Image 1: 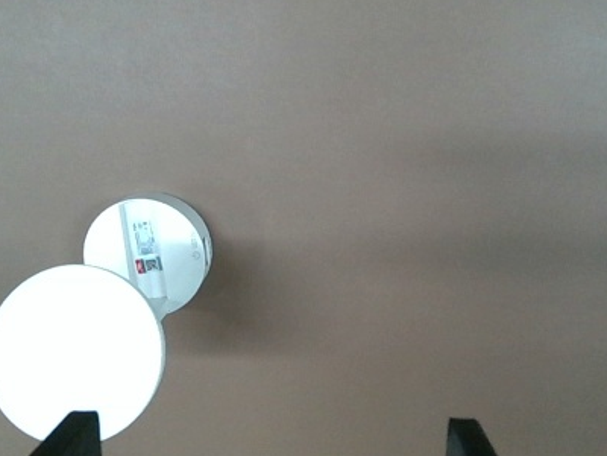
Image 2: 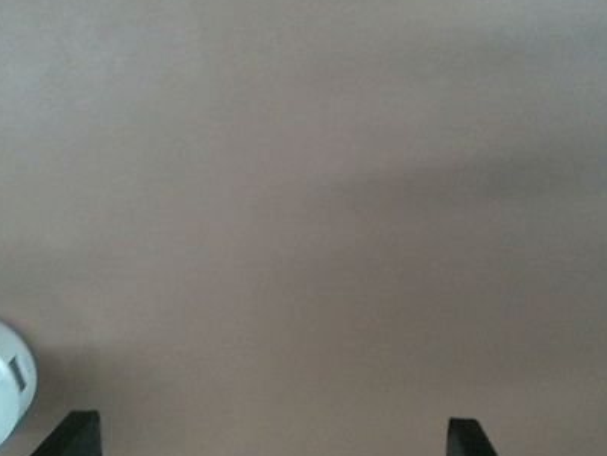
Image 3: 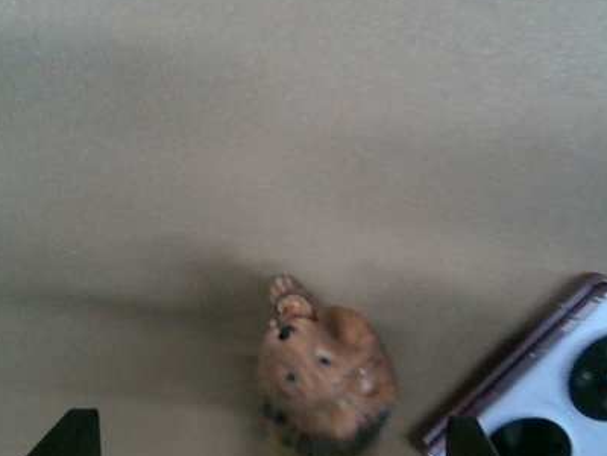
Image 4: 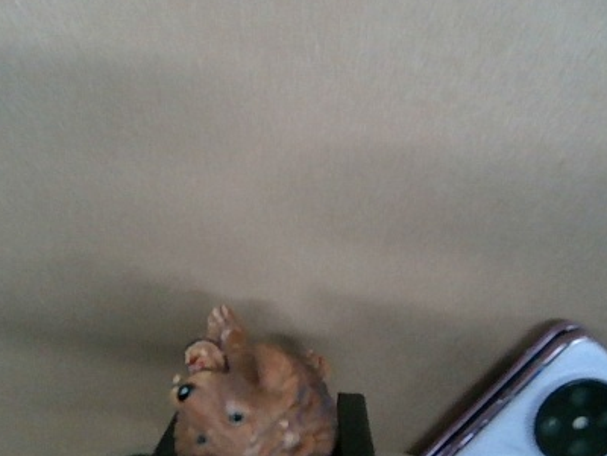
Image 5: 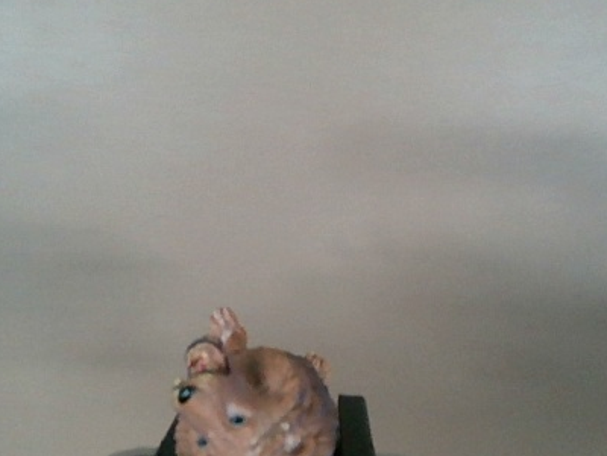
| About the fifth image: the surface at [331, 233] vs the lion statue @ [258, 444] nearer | the lion statue @ [258, 444] |
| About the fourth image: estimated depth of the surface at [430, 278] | 0.19 m |
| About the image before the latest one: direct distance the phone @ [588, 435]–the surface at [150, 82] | 0.18 m |
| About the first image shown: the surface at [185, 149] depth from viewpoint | 0.57 m |
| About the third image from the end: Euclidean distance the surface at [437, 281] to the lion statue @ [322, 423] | 0.06 m |
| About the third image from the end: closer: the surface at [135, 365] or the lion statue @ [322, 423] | the lion statue @ [322, 423] |
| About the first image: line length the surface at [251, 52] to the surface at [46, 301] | 0.29 m |
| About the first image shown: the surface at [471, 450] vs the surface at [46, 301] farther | the surface at [46, 301] |
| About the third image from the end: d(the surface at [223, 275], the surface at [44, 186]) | 0.06 m |
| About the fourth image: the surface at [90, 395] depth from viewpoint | 0.19 m |
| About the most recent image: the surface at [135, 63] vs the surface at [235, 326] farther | the surface at [135, 63] |
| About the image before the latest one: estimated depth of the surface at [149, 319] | 0.19 m |
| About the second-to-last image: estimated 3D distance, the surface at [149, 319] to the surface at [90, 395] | 0.03 m |
